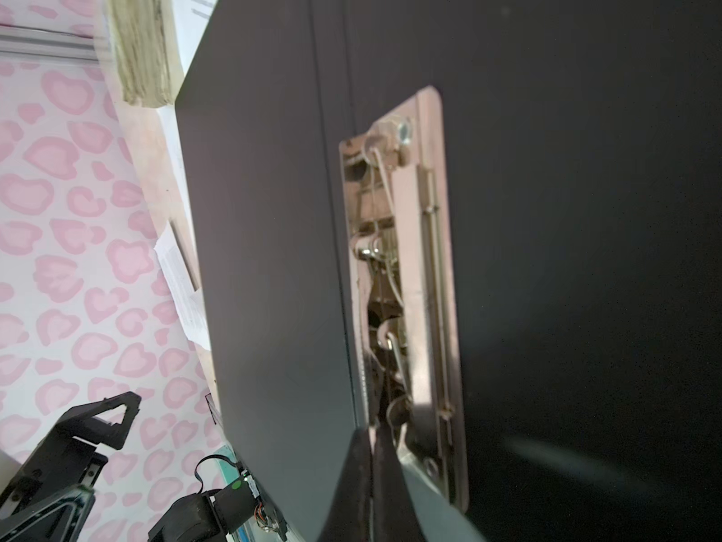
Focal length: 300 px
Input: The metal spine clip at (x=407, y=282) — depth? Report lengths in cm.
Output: About 8.4 centimetres.
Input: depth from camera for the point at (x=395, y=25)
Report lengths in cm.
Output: About 7.3 centimetres.
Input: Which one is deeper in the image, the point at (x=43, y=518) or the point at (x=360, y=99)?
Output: The point at (x=43, y=518).
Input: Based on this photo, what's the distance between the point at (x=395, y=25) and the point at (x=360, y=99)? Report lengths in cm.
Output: About 1.9 centimetres.
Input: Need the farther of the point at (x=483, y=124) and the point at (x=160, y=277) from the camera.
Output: The point at (x=160, y=277).
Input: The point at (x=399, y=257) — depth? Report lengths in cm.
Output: About 8.6 centimetres.
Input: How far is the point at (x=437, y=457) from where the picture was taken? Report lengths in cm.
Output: About 8.8 centimetres.
